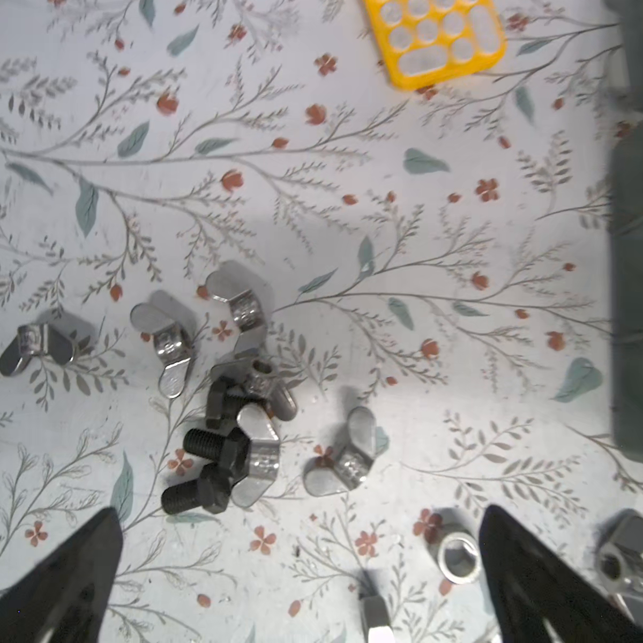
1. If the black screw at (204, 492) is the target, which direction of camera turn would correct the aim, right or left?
left
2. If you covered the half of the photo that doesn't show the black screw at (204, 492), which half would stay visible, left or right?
left
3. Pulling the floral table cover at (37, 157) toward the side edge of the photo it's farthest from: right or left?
right
